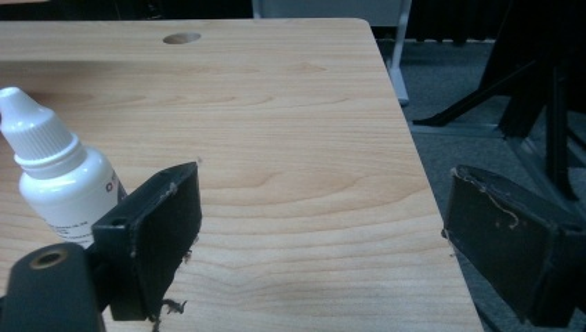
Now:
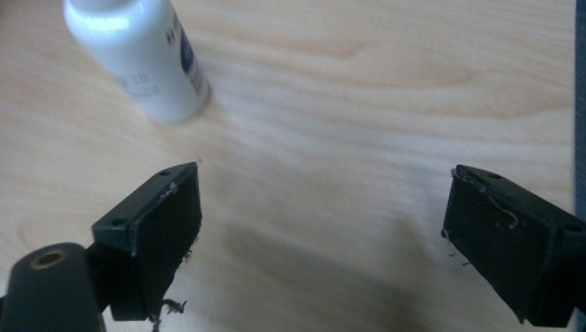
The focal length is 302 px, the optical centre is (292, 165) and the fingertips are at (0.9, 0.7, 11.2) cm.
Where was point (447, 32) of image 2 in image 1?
[330, 156]
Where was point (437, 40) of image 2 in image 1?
[325, 163]
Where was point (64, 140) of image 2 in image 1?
out of view
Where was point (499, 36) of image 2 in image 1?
[366, 153]
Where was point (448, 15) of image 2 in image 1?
[329, 147]
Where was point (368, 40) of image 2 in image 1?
[274, 172]
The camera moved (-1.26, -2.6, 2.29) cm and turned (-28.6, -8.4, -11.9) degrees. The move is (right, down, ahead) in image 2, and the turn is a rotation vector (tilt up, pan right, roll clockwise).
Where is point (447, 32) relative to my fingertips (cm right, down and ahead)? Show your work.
Same point in image 1: (330, 156)
Lens distortion: small
With the camera's turn undone = (330, 156) rotated by (28.6, 8.4, 11.9) degrees = (405, 2)
Shift in x = 405 − 447 = -42 px
Pixels from centre = 405 − 292 = 113 px
Depth = (focal length × move right − pixels from centre × move ahead) ÷ shift = (302 × (-1.26) − 113 × 2.29) ÷ (-42) = (-380.52 − 258.77) ÷ (-42) = -639.29 ÷ (-42) = 15.2 cm
Right of the camera = (x − centre x) × depth ÷ focal length = (447 − 292) × 15.2 ÷ 302 = 7.8 cm
Down from the camera = (y − centre y) × depth ÷ focal length = (32 − 165) × 15.2 ÷ 302 = -6.7 cm
Offset = (right, down, depth) − fingertips = (7.8, -6.7, 15.2) − (0.9, 0.7, 11.2) = (6.9, -7.4, 4.0) cm
Between the fingers? no
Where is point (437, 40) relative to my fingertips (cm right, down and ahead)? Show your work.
Same point in image 1: (325, 163)
Lens distortion: small
With the camera's turn undone = (325, 163) rotated by (28.6, 8.4, 11.9) degrees = (397, 10)
Shift in x = 397 − 437 = -40 px
Pixels from centre = 397 − 292 = 105 px
Depth = (focal length × move right − pixels from centre × move ahead) ÷ shift = (302 × (-1.26) − 105 × 2.29) ÷ (-40) = (-380.52 − 240.45) ÷ (-40) = -620.97 ÷ (-40) = 15.5 cm
Right of the camera = (x − centre x) × depth ÷ focal length = (437 − 292) × 15.5 ÷ 302 = 7.4 cm
Down from the camera = (y − centre y) × depth ÷ focal length = (40 − 165) × 15.5 ÷ 302 = -6.4 cm
Offset = (right, down, depth) − fingertips = (7.4, -6.4, 15.5) − (0.9, 0.7, 11.2) = (6.5, -7.1, 4.3) cm
Between the fingers? no
